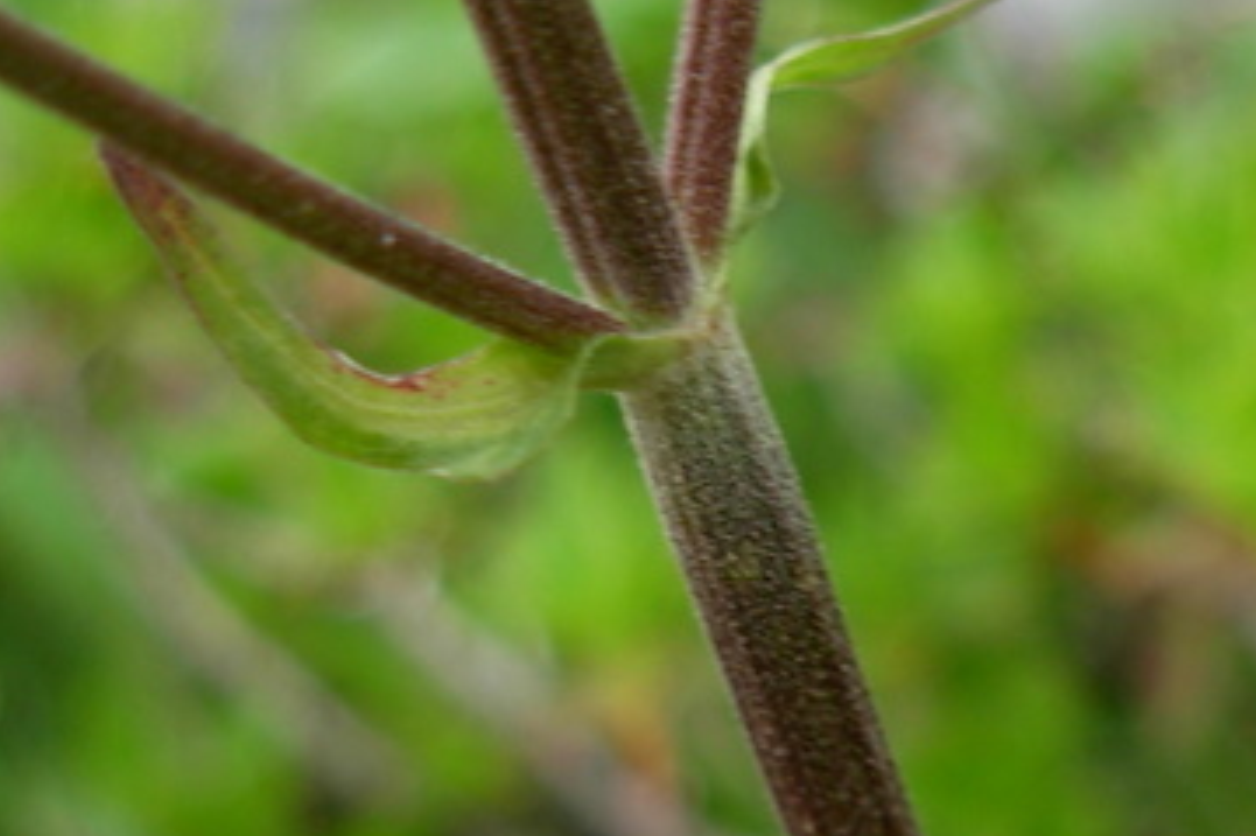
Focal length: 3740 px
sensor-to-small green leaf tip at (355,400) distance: 204mm
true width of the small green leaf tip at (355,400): 5mm
